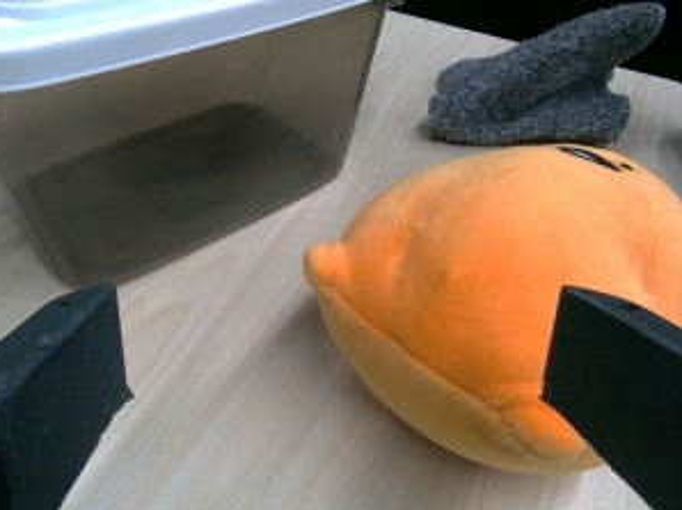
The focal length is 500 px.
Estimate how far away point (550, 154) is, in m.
0.176
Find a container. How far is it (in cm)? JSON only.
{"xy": [140, 142], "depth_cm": 21.3}
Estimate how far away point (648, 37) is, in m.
0.350
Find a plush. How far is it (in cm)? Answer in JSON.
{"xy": [518, 222], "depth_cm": 15.5}
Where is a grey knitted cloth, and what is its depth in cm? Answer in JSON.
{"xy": [525, 97], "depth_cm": 35.2}
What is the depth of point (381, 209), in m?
0.187
